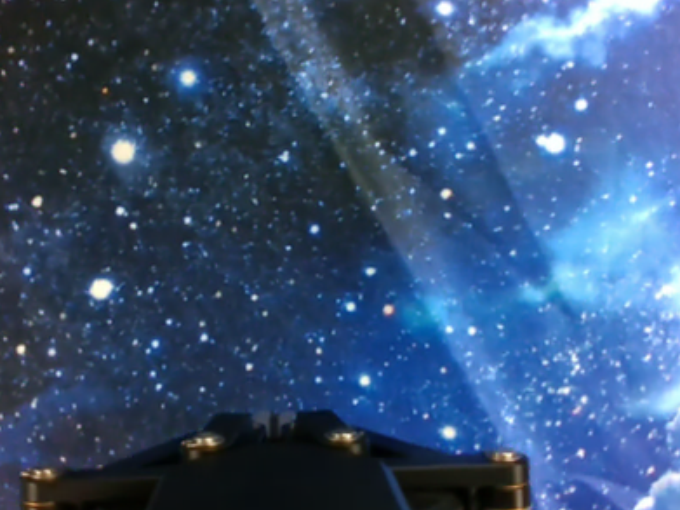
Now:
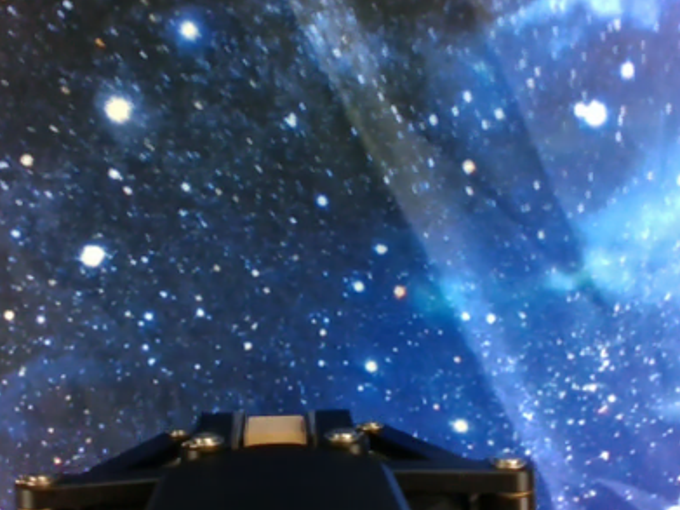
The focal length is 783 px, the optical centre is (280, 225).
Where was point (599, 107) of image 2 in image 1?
[558, 137]
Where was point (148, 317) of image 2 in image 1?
[155, 345]
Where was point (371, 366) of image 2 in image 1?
[364, 380]
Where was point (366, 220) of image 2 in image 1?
[355, 245]
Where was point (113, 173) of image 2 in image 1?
[120, 210]
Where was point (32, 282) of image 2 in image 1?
[43, 317]
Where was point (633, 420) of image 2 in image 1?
[604, 418]
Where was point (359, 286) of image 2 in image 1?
[350, 306]
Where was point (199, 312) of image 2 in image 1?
[202, 337]
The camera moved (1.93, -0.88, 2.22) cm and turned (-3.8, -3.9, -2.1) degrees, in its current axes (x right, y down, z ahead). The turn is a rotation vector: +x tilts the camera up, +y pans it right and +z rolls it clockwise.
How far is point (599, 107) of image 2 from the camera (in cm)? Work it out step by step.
Same point in image 1: (558, 137)
Lens distortion: small
With the camera's turn undone = (558, 137) rotated by (3.8, 3.9, 2.1) degrees = (627, 92)
Disparity in x = 627 - 599 = 28 px
Pixels from centre = 627 - 280 = 347 px
Depth = (focal length * move right - pixels from centre * move ahead) / disparity = (783 * 1.93 - 347 * 2.22) / 28 = (1511.19 - 770.34) / 28 = 740.85 / 28 = 26.5 cm
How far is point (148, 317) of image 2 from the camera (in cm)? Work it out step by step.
Same point in image 1: (155, 345)
Lens distortion: small
With the camera's turn undone = (155, 345) rotated by (3.8, 3.9, 2.1) degrees = (207, 288)
Disparity in x = 207 - 148 = 59 px
Pixels from centre = 207 - 280 = -73 px
Depth = (focal length * move right - pixels from centre * move ahead) / disparity = (783 * 1.93 - (-73) * 2.22) / 59 = (1511.19 - (-162.06)) / 59 = 1673.25 / 59 = 28.4 cm
